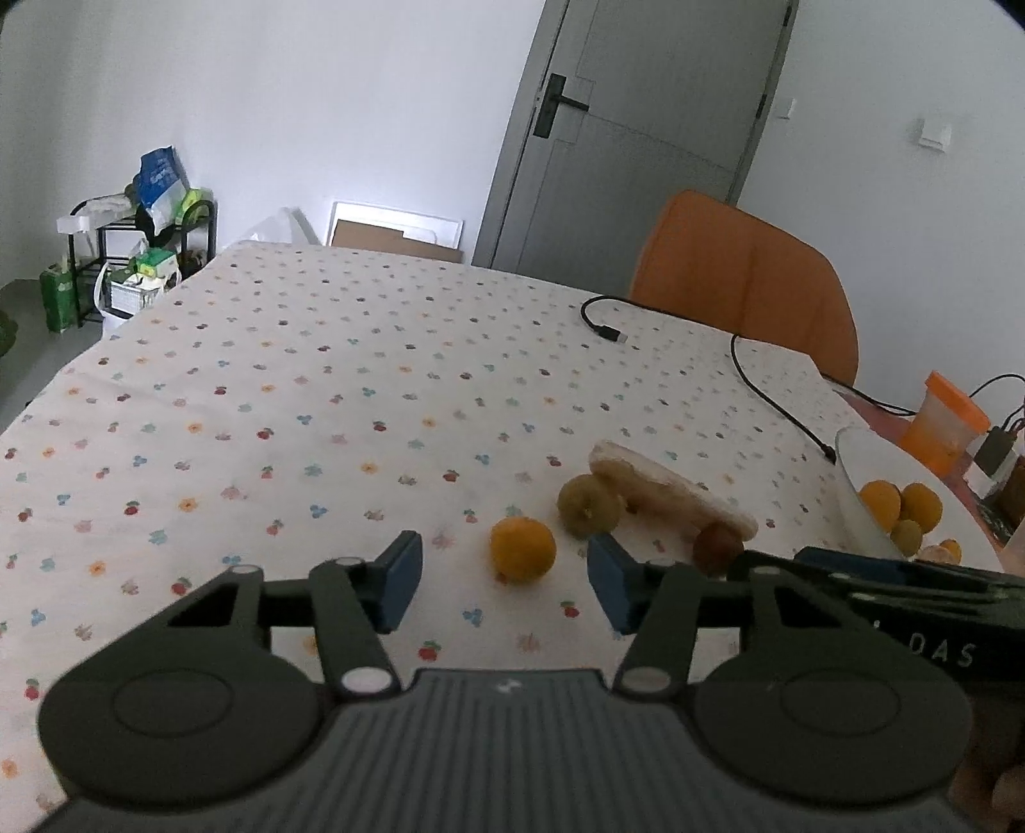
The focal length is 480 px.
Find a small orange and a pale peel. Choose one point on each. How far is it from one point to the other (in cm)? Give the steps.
Small orange: at (521, 542), depth ~ 17.4 cm
Pale peel: at (646, 484), depth ~ 20.2 cm
Gap in the image plane ~ 5.8 cm
Depth gap = 20.2 - 17.4 = 2.8 cm
Straight-line distance = sqrt(gap in the image plane**2 + depth gap**2) = sqrt(5.8**2 + 2.8**2) = 6.4 cm
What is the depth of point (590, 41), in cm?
117.3
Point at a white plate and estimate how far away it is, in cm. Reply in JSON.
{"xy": [866, 458], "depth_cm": 30.2}
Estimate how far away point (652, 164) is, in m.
1.445
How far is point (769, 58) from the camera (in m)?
1.173
